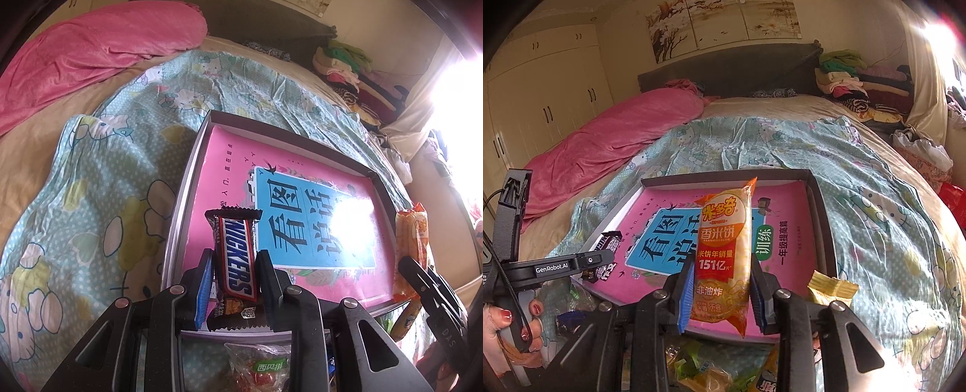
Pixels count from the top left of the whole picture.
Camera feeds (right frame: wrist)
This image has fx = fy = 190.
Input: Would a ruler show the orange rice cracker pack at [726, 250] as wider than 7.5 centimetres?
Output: no
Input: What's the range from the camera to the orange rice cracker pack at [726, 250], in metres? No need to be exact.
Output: 0.10 metres
